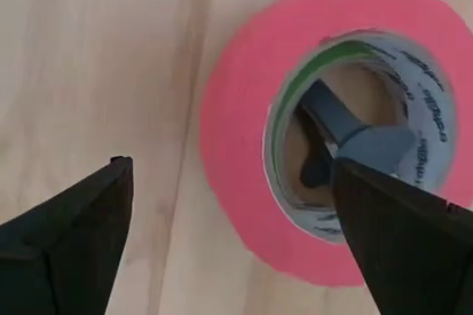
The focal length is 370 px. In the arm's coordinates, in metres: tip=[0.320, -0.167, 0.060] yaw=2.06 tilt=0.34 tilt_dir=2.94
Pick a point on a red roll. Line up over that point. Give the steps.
Red roll: at (236, 109)
Where the gripper would land: (219, 163)
Offset right in the image ≈ 0.005 m
Offset up in the image ≈ 0.019 m
Image right, in the arm's axes = (cos(yaw), sin(yaw)) = (cos(2.06), sin(2.06)) = (-0.470, 0.883)
Image up, in the arm's axes = (-sin(yaw), cos(yaw)) = (-0.883, -0.470)
Move = offset right · image right + offset up · image up = 0.005 · (-0.470, 0.883) + 0.019 · (-0.883, -0.470) = (-0.019, -0.005) m
New position = tip + move = (0.320, -0.167) + (-0.019, -0.005) = (0.301, -0.172) m
Distance to move = √((-0.019)² + (-0.005)²) = 0.01965 m
Lined up before the move (within 0.02 m)? 0.01965 < 0.02, so yes
